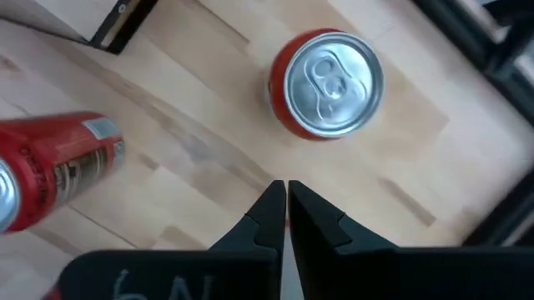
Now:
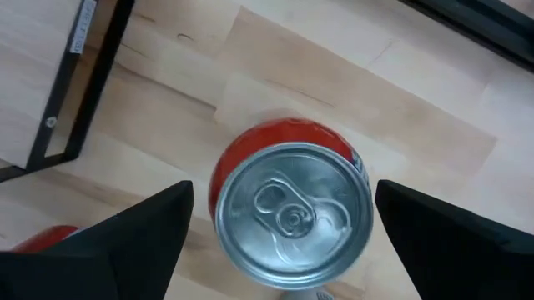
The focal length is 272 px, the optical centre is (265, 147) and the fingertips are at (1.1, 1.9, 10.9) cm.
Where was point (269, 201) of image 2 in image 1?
[322, 70]
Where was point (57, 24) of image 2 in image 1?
out of view
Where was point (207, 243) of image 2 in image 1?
[211, 155]
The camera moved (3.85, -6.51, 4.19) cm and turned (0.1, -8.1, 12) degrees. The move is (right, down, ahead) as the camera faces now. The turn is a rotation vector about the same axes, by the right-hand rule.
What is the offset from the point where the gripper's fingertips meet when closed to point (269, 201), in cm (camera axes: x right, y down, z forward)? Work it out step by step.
Same point in image 1: (322, 70)
Lens distortion: small
With the camera's turn undone = (322, 70) rotated by (-0.1, 8.1, -12) degrees = (345, 53)
Disparity in y = 53 - 201 = -148 px
Pixels from centre = 53 - 147 = -94 px
Depth = (focal length * move down - pixels from centre * move ahead) / disparity = (272 * (-6.51) - (-94) * 4.19) / (-148) = (-1770.72 - (-393.86)) / (-148) = -1376.86 / (-148) = 9.3 cm
Right of the camera = (x - centre x) * depth / focal length = (269 - 265) * 9.3 / 272 = 0.1 cm
Down from the camera = (y - centre y) * depth / focal length = (201 - 147) * 9.3 / 272 = 1.8 cm
From the fingertips = (right, down, depth) - fingertips = (0.1, 1.8, 9.3) - (1.1, 1.9, 10.9) = (-1.0, -0.1, -1.6) cm
Between the fingers? yes
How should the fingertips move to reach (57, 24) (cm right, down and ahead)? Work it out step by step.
Same point in image 1: out of view, so can't triangulate
Estimated depth ≈ 15.4 cm
Right of the camera ≈ -12.0 cm
Down from the camera ≈ -7.1 cm
From the fingertips = (right, down, depth) - fingertips = (-12.0, -7.1, 15.4) - (1.1, 1.9, 10.9) = (-13.1, -9.0, 4.5) cm
Between the fingers? no
